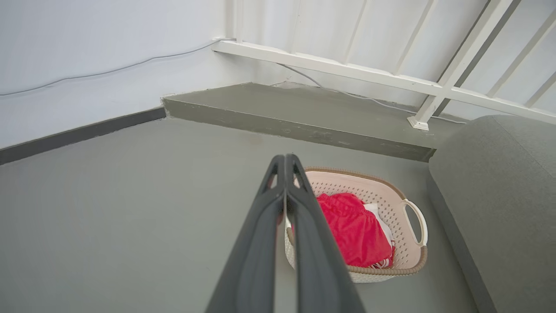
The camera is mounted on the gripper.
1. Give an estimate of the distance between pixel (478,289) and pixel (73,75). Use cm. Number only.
110.9
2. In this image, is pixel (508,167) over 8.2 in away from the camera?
Yes.
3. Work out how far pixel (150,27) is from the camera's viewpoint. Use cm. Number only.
58.5
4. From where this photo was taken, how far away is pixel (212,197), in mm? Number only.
582
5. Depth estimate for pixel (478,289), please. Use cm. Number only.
42.9
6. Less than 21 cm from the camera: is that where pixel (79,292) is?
No.
